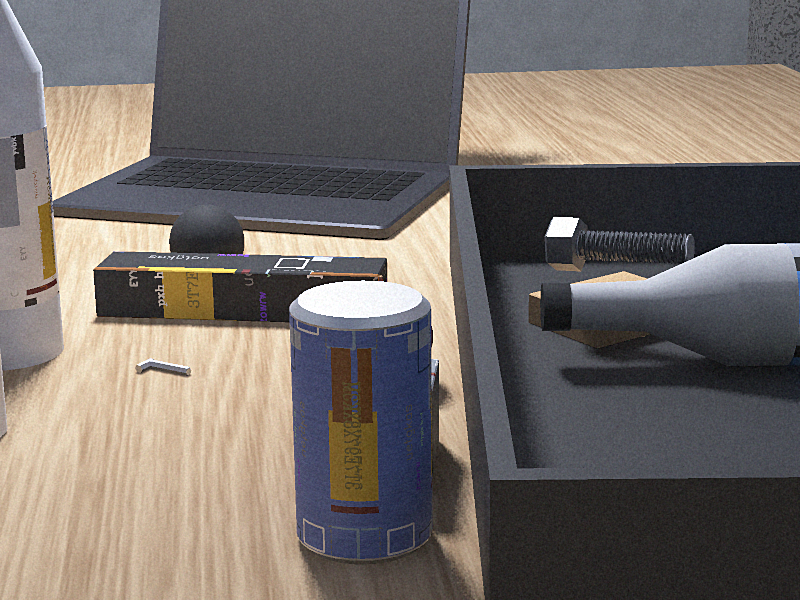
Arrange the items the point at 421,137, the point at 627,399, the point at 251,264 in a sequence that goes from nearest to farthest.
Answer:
the point at 627,399
the point at 251,264
the point at 421,137

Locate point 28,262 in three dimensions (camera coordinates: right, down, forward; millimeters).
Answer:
(-234, -24, 999)

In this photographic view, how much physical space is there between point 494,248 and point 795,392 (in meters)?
0.34

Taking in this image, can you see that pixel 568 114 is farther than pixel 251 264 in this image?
Yes

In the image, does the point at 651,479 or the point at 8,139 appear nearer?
the point at 651,479

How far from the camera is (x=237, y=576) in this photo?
0.73 meters

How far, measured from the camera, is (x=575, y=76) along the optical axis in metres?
2.08

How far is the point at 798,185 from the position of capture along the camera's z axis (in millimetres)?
1217

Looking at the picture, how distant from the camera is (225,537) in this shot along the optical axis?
77.5 cm

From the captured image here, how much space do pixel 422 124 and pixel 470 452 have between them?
0.69 metres

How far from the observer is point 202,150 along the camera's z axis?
156.1 cm

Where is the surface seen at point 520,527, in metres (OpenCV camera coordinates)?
(0.050, 0.095, 0.658)

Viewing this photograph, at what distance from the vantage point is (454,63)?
4.881 feet

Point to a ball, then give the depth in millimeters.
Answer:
(207,232), 1167 millimeters

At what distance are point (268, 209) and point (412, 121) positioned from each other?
208mm

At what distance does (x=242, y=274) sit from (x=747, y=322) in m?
0.35

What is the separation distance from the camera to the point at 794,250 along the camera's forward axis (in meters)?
0.97

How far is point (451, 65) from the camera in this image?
4.882 feet

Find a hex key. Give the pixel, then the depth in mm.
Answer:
[162,367], 1003 mm
